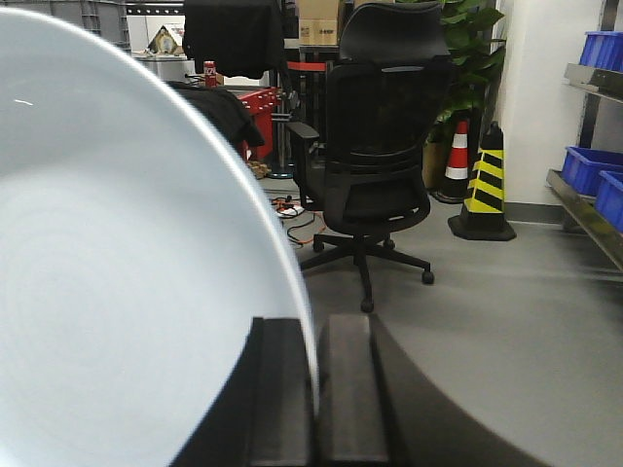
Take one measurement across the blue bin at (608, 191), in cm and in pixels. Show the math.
True size ≈ 20.4 cm
Opposite edges: (608, 171), (608, 221)
Apparent size = 221 - 171 = 50 px
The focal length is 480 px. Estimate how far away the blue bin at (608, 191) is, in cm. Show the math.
Depth = focal length * true size / apparent size = 480 * 20.4 / 50 = 195.8 cm
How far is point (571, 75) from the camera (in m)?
2.397
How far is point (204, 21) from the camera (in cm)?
232.4
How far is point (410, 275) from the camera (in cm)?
221.2
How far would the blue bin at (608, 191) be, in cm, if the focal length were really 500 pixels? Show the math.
Depth = focal length * true size / apparent size = 500 * 20.4 / 50 = 204.0 cm
